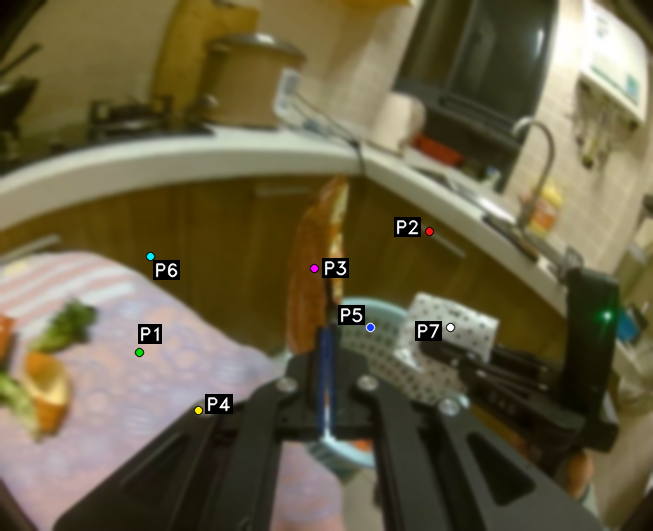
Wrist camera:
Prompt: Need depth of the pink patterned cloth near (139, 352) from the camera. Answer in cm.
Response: approximately 17.5 cm

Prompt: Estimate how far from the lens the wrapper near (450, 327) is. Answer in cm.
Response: approximately 19.2 cm

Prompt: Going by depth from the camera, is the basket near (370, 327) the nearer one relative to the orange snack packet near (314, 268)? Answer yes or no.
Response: no

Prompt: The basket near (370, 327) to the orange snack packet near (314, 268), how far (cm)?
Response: approximately 32.8 cm

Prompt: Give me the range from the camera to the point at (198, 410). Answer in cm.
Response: approximately 6.2 cm

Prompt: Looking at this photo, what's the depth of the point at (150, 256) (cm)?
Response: approximately 36.6 cm

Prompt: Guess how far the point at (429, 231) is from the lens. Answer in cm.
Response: approximately 56.6 cm

